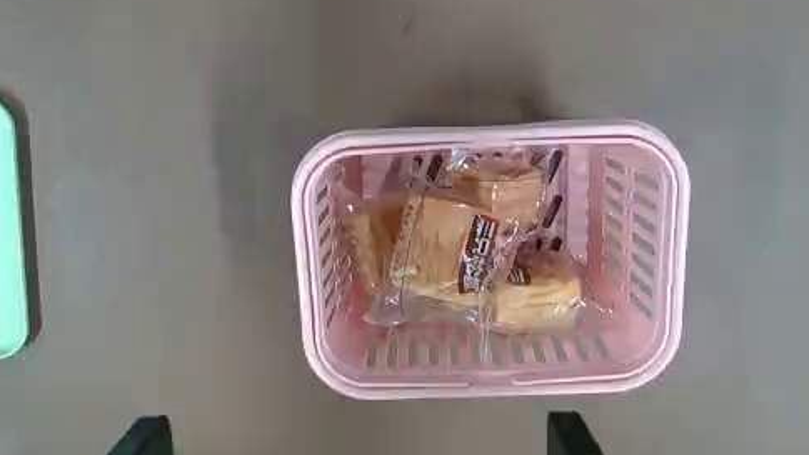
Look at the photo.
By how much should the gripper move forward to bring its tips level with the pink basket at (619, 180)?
Approximately 37.6 cm.
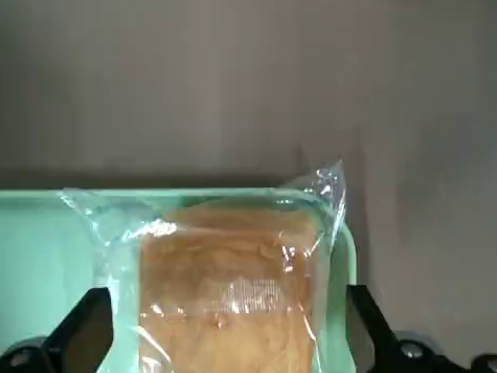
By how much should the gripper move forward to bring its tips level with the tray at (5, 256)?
Approximately 5.6 cm.
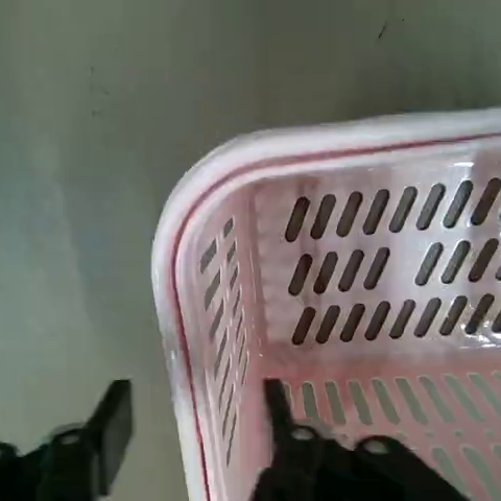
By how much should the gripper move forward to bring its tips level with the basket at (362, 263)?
Approximately 13.9 cm.
